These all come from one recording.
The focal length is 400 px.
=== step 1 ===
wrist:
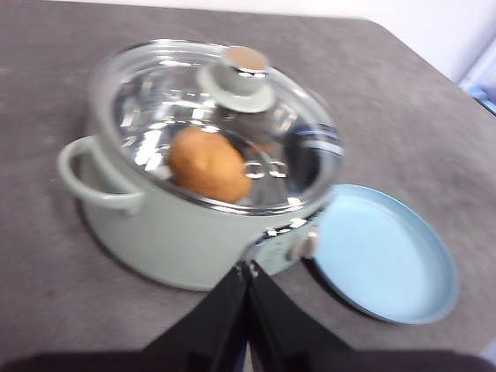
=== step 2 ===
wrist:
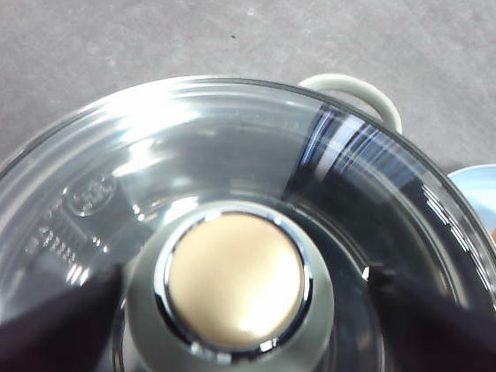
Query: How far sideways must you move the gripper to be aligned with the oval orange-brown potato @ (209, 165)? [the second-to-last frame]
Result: left by 1.4 inches
